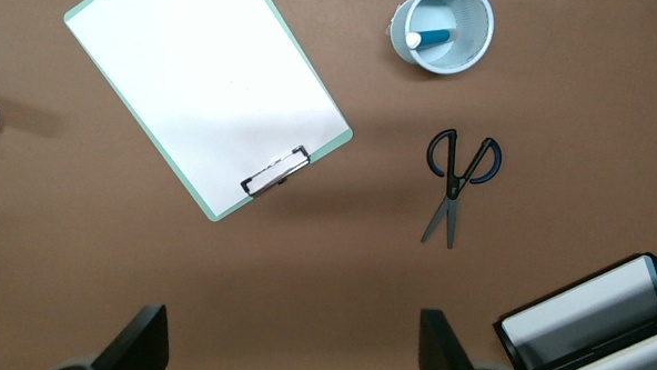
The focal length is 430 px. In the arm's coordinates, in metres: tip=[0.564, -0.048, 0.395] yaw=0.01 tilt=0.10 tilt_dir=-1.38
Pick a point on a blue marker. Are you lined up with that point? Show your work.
Blue marker: pixel (417, 39)
Where the gripper would land: (308, 144)
Offset right in the picture ~ 0.108 m
Offset up in the picture ~ 0.121 m
Picture right, in the arm's axes = (cos(yaw), sin(yaw)) = (cos(0.01), sin(0.01)) = (1.000, 0.010)
Picture up, in the arm's axes = (-sin(yaw), cos(yaw)) = (-0.010, 1.000)
Move = offset right * picture right + offset up * picture up = 0.108 * (1.000, 0.010) + 0.121 * (-0.010, 1.000) = (0.107, 0.122) m
New position = tip + move = (0.564, -0.048) + (0.107, 0.122) = (0.671, 0.074) m
Length of the move = sqrt(0.107**2 + 0.122**2) = 0.162 m
Lined up (within 0.02 m)? 0.162 >= 0.02, so no
